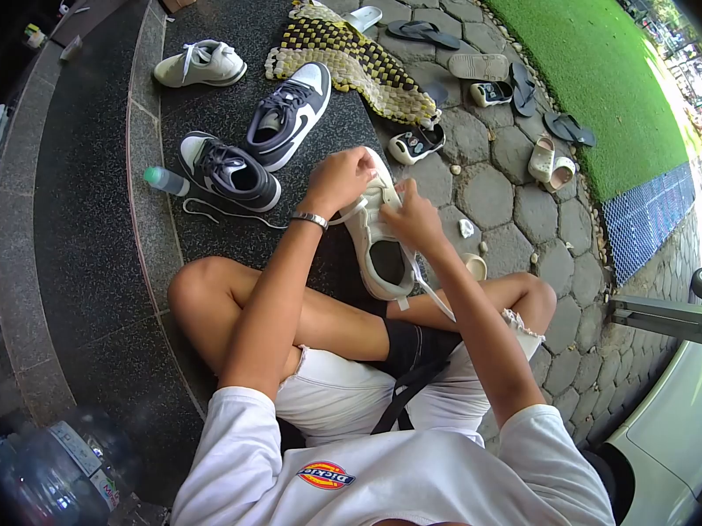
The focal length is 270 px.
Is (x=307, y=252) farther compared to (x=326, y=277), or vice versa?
(x=326, y=277)

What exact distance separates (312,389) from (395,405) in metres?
0.127

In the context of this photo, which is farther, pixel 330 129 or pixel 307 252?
pixel 330 129

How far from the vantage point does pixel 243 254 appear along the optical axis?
20.82 inches

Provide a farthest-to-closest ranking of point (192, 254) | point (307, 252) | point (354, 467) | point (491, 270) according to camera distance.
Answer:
point (491, 270), point (192, 254), point (307, 252), point (354, 467)

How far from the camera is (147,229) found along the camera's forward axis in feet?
1.358

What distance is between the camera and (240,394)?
25.8 centimetres

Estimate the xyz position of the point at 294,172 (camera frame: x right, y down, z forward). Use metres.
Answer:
(-0.117, -0.188, 0.533)

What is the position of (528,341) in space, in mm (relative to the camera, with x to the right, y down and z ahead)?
(331, 145, 411)

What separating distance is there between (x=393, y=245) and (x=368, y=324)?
167 mm

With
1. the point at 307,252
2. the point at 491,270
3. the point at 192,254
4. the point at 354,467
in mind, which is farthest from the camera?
the point at 491,270

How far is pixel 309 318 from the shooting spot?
0.380 m

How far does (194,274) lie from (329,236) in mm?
279

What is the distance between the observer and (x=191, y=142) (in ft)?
1.533

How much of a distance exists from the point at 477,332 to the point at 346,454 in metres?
0.239

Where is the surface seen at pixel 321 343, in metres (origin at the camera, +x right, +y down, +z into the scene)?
(-0.044, 0.120, 0.392)

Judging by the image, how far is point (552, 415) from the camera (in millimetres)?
226

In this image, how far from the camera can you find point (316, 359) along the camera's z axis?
1.263 feet

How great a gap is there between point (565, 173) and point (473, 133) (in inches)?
14.78

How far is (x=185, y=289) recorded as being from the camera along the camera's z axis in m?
0.326

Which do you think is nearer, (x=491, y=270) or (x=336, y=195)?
(x=336, y=195)

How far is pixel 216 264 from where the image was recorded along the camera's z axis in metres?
0.357

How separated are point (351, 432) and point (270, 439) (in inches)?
8.65
